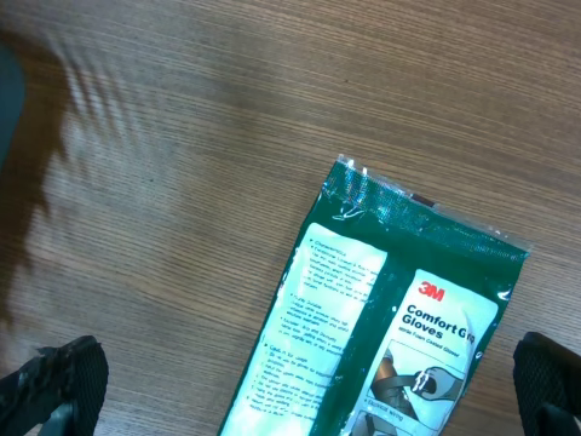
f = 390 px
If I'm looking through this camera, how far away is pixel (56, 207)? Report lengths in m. 0.257 meters
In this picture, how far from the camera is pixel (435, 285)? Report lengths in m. 0.236 meters
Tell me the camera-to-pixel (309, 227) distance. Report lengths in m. 0.245 meters
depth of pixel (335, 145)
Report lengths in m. 0.257 meters
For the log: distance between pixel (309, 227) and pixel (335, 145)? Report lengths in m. 0.057 meters
